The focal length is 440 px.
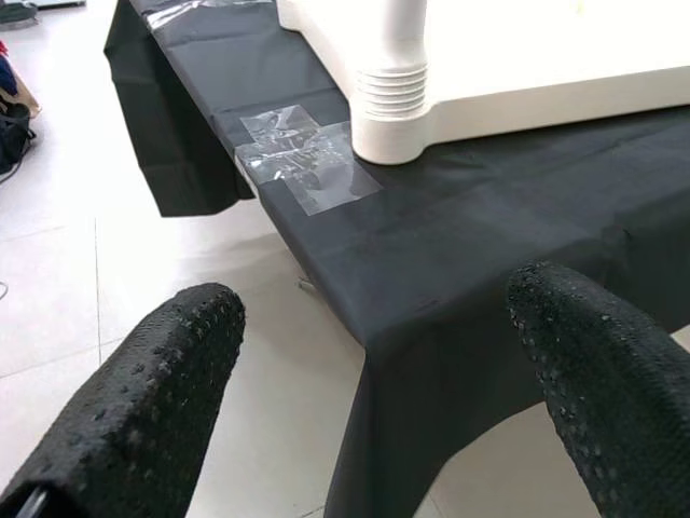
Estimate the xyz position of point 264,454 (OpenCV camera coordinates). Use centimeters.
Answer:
(-16.1, 37.3, 83.7)

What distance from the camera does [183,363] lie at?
7.2cm

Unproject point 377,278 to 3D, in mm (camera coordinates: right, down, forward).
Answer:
(15, 10, 221)

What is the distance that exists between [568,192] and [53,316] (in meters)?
1.221

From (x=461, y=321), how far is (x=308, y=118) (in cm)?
21.3

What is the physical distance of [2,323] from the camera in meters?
1.085

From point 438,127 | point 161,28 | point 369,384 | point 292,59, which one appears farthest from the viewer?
point 161,28

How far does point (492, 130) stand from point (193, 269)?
1.039 meters

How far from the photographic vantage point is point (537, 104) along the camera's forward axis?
31.4cm

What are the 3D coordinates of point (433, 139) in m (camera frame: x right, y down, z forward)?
(0.061, -0.086, 0.314)

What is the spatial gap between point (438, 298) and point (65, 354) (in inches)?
42.80

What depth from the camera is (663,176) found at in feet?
0.935

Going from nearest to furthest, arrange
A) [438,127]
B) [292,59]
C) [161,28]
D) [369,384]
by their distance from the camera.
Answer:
1. [369,384]
2. [438,127]
3. [292,59]
4. [161,28]

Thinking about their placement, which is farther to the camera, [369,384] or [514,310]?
[369,384]

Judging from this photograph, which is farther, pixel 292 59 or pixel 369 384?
pixel 292 59

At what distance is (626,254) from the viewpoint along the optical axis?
24.4cm

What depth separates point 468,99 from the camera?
0.299m

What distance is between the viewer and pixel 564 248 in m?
0.237

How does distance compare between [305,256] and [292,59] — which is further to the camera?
[292,59]

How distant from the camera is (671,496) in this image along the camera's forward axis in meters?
0.061

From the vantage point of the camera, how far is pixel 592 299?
0.080 m

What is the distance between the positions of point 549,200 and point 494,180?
0.036 m
